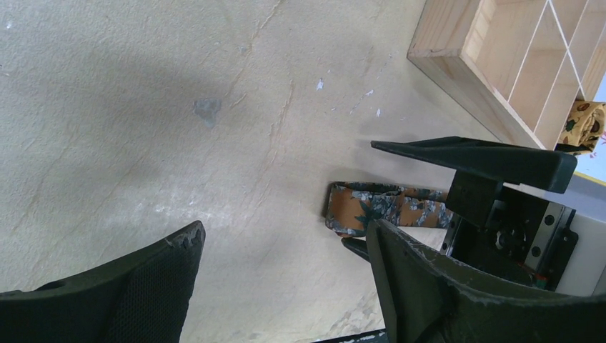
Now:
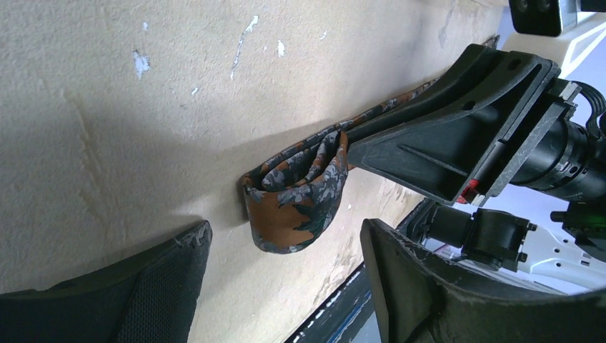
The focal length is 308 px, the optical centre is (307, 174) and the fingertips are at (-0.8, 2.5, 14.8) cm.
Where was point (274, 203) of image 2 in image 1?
[349, 195]
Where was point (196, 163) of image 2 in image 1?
[317, 145]
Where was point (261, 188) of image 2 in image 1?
[344, 185]
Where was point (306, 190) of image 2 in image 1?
[369, 196]
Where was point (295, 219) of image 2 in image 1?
[357, 211]
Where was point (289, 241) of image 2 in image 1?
[348, 225]
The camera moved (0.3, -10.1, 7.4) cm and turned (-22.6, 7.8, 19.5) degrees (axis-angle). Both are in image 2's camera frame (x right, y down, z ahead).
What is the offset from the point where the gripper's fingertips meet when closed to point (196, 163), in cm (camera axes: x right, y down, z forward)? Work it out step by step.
Match in image 1: (317, 145)
Lens distortion: small
With the camera's turn undone = (317, 145) rotated by (22.6, -7.8, -19.5) degrees = (239, 18)
Disparity in y = 18 - 163 = -145 px
Pixels from centre = 18 - 174 = -156 px
Depth = (focal length * move down - pixels from centre * move ahead) / disparity = (308 * (-10.1) - (-156) * 7.4) / (-145) = (-3110.8 - (-1154.4)) / (-145) = -1956.4 / (-145) = 13.5 cm
Right of the camera = (x - centre x) * depth / focal length = (196 - 307) * 13.5 / 308 = -4.9 cm
Down from the camera = (y - centre y) * depth / focal length = (163 - 174) * 13.5 / 308 = -0.5 cm
From the fingertips = (right, down, depth) - fingertips = (-4.9, -0.5, 13.5) - (-0.8, 2.5, 14.8) = (-4.1, -3.0, -1.3) cm
Between the fingers? no
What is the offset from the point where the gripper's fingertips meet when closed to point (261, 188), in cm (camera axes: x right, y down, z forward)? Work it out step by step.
Match in image 1: (344, 185)
Lens distortion: small
With the camera's turn undone = (344, 185) rotated by (22.6, -7.8, -19.5) degrees = (283, 54)
Disparity in y = 54 - 188 = -134 px
Pixels from centre = 54 - 174 = -120 px
Depth = (focal length * move down - pixels from centre * move ahead) / disparity = (308 * (-10.1) - (-120) * 7.4) / (-134) = (-3110.8 - (-888)) / (-134) = -2222.8 / (-134) = 16.6 cm
Right of the camera = (x - centre x) * depth / focal length = (261 - 307) * 16.6 / 308 = -2.5 cm
Down from the camera = (y - centre y) * depth / focal length = (188 - 174) * 16.6 / 308 = 0.8 cm
From the fingertips = (right, down, depth) - fingertips = (-2.5, 0.8, 16.6) - (-0.8, 2.5, 14.8) = (-1.7, -1.7, 1.8) cm
Between the fingers? no
